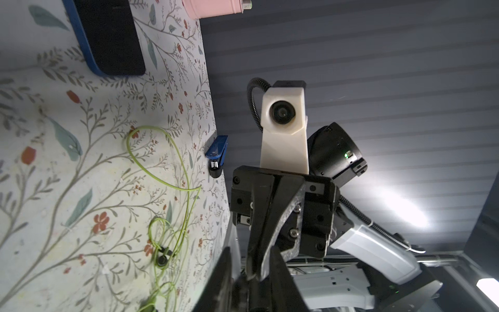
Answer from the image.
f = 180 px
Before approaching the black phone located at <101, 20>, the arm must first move thirteen centimetres to the left and twelve centimetres up.
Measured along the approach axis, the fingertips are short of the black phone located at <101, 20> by thirteen centimetres.
